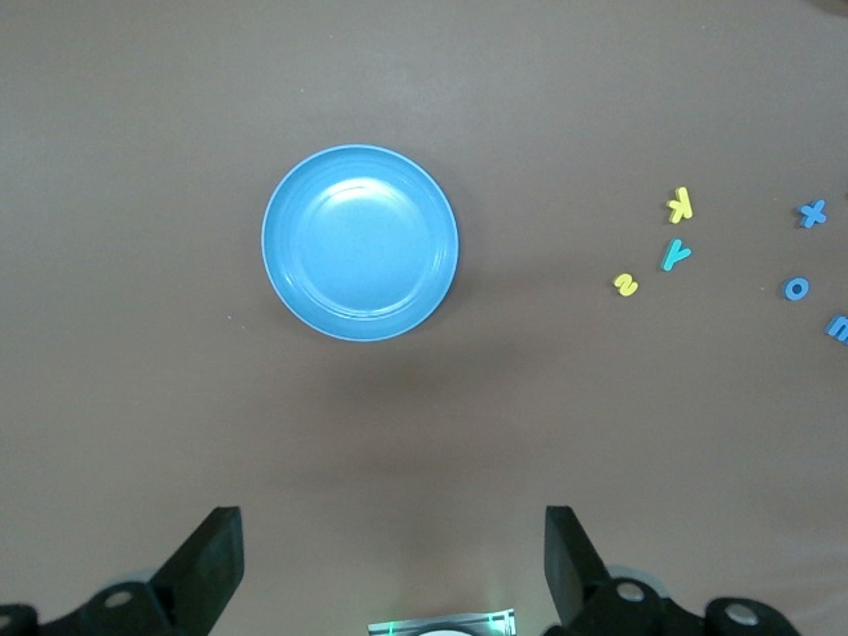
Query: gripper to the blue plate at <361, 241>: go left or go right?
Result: Easy: left.
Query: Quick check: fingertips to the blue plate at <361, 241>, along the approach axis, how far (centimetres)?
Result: Still 38.1cm.
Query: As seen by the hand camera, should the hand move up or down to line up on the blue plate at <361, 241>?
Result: Go up.
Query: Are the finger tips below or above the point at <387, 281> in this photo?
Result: The finger tips appear below the point at <387, 281> in the photo.
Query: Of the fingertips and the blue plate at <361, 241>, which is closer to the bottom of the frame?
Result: The fingertips are closer to the bottom edge than the blue plate at <361, 241>.
